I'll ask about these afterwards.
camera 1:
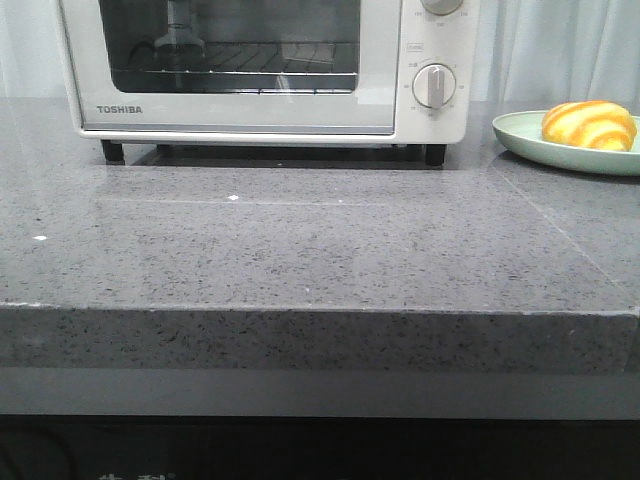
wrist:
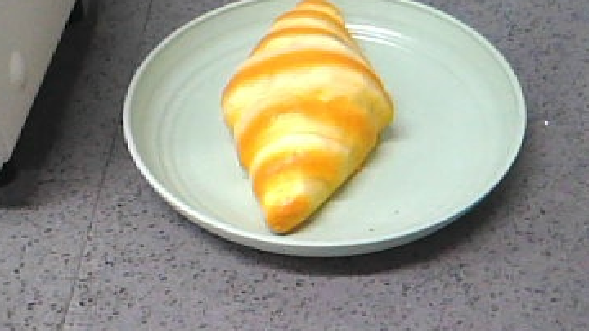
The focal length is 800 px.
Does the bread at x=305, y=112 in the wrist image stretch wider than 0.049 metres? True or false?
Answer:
true
